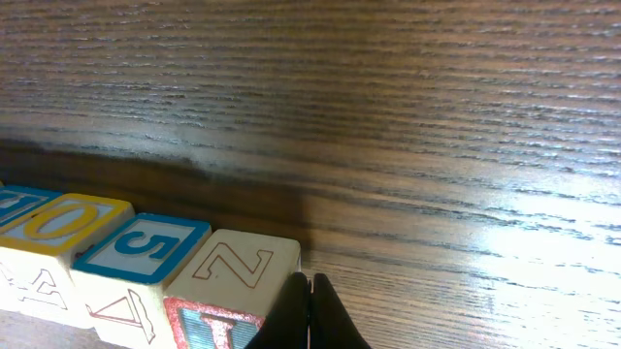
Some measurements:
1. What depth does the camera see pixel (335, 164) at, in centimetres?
8.8cm
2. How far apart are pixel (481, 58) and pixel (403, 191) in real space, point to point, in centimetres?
3.7cm
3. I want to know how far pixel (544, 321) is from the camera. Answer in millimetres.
93mm
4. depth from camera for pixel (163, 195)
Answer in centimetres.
10.8cm
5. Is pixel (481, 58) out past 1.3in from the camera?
yes
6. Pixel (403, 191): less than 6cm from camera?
no
